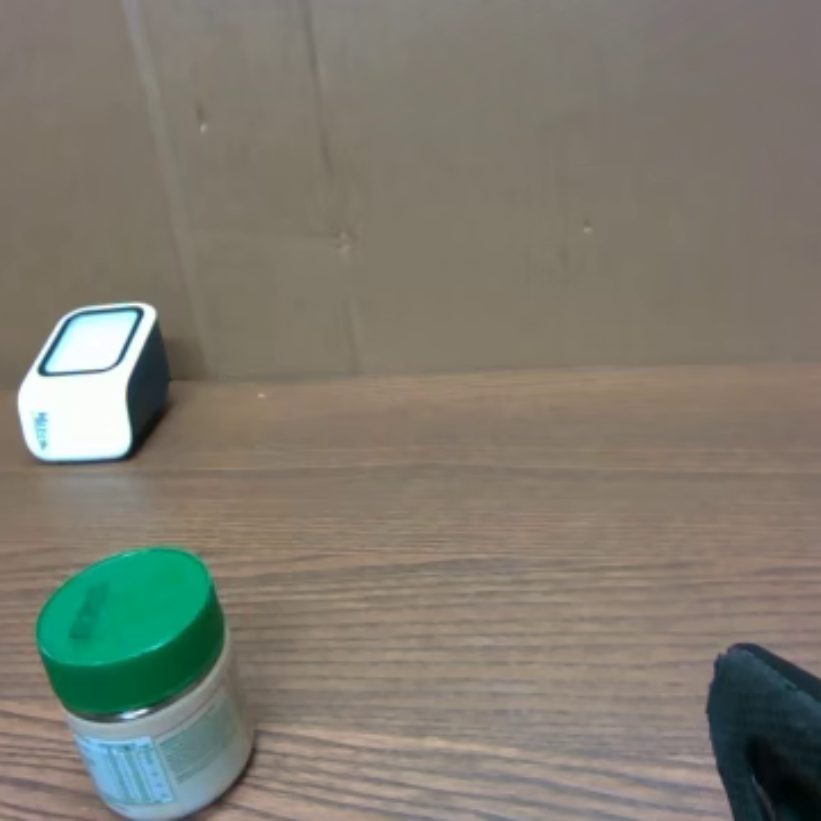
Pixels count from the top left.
* **the green lid approach depth from the gripper tips:** 0.135 m.
* **the green lid L/R of the fingertips:** Left.
